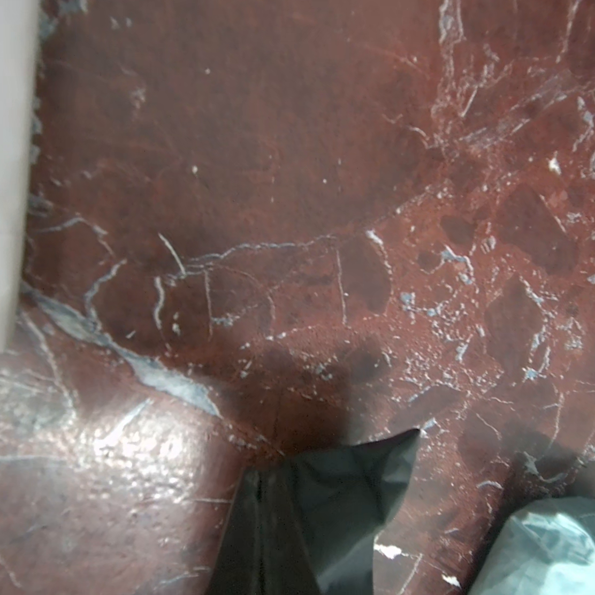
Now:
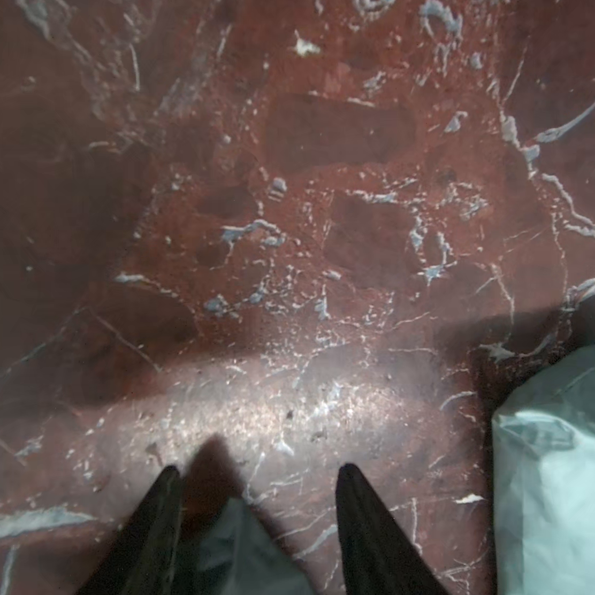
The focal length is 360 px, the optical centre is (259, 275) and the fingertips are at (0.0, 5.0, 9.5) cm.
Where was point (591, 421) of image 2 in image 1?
out of view
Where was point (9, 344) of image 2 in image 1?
[272, 226]
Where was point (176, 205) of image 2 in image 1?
[432, 209]
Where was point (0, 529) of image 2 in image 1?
[151, 377]
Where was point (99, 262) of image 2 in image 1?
[365, 212]
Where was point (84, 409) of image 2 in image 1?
[279, 316]
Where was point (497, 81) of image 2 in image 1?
out of view
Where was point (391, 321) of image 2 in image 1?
[490, 393]
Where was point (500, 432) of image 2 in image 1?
[516, 528]
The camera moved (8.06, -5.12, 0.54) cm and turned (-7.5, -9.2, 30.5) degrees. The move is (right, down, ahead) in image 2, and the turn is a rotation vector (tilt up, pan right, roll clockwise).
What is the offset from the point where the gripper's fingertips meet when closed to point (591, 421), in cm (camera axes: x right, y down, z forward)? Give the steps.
In image 1: out of view, so can't triangulate
Depth by eye ≈ 12.3 cm
Right of the camera ≈ 11.4 cm
Down from the camera ≈ 4.7 cm
Offset = (right, down, depth) - fingertips = (11.4, 4.7, 12.3) - (0.0, 5.0, 9.5) = (11.4, -0.3, 2.8) cm
Between the fingers? no
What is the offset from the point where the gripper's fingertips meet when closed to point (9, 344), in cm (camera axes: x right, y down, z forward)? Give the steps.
In image 1: (272, 226)
Lens distortion: small
With the camera's turn undone = (272, 226) rotated by (7.5, 9.2, -30.5) degrees = (289, 163)
Disparity in x = 289 - 9 = 280 px
Pixels from centre = 289 - 259 = 30 px
Depth = (focal length * move right - pixels from centre * move ahead) / disparity = (360 * 8.06 - 30 * 0.54) / 280 = (2901.6 - 16.2) / 280 = 2885.4 / 280 = 10.3 cm
Right of the camera ≈ -7.2 cm
Down from the camera ≈ 1.8 cm
Offset = (right, down, depth) - fingertips = (-7.2, 1.8, 10.3) - (0.0, 5.0, 9.5) = (-7.2, -3.2, 0.8) cm
Between the fingers? no
